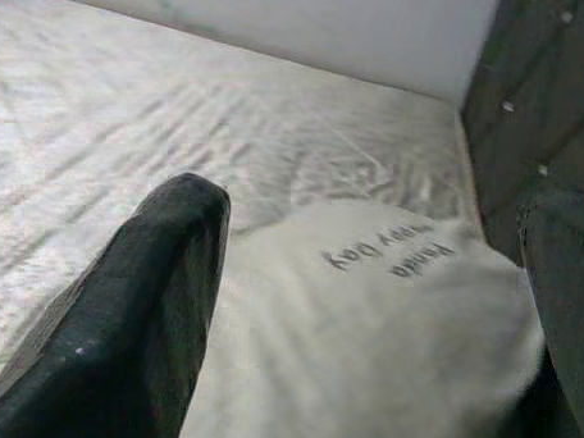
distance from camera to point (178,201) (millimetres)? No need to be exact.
It's roughly 84 mm from the lens.
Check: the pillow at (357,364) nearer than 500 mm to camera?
Yes.
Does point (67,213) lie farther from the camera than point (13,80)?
No.
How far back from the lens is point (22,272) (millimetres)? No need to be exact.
Maybe 626 mm.
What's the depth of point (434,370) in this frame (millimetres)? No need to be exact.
Close to 399 mm.
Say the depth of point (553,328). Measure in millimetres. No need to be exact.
91 mm.
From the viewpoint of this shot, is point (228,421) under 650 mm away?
Yes.
